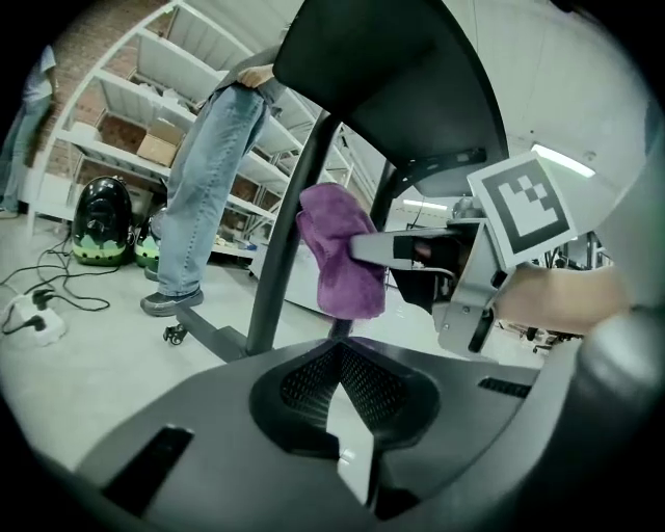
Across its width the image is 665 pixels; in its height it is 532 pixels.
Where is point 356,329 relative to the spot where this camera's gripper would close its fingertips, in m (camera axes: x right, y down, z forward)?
(0.126, 0.348, 0.750)

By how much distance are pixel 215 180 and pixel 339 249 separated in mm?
582

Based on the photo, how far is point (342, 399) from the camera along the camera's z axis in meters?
0.34

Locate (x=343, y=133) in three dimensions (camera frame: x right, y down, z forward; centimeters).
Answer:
(17.1, -226.8, 233.3)

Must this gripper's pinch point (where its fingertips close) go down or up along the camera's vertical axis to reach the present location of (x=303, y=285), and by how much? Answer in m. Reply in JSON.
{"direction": "down", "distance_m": 0.093}

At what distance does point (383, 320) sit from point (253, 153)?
70.04 inches

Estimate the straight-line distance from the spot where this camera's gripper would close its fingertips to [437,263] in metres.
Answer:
0.09

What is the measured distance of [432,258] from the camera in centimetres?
11.2

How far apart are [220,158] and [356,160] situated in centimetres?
330.7

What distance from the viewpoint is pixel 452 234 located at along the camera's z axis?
9.8 centimetres

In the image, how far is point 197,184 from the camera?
40.1 centimetres

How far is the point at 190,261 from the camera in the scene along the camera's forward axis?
0.45 metres

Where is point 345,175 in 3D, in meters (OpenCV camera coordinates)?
(0.195, -1.432, 2.418)

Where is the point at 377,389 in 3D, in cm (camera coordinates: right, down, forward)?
(2.3, 6.8, 6.8)

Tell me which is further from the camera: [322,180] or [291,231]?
[322,180]

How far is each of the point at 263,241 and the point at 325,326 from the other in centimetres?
172.9

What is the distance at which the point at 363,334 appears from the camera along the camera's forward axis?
0.82 metres

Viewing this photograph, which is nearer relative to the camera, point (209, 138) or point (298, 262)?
point (209, 138)

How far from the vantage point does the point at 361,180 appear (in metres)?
3.85

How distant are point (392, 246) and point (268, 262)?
19.2 cm

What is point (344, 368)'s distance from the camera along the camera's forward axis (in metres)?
0.10

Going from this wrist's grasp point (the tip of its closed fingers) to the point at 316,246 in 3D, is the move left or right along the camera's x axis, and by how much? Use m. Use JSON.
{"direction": "left", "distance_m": 0.027}

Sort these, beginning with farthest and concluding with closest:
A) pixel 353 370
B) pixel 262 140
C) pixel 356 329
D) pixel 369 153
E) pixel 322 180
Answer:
pixel 369 153
pixel 322 180
pixel 262 140
pixel 356 329
pixel 353 370

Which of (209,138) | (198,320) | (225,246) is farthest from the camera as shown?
(225,246)

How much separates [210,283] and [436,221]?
6157mm

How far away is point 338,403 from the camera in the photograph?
1.061 ft

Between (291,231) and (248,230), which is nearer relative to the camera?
(291,231)
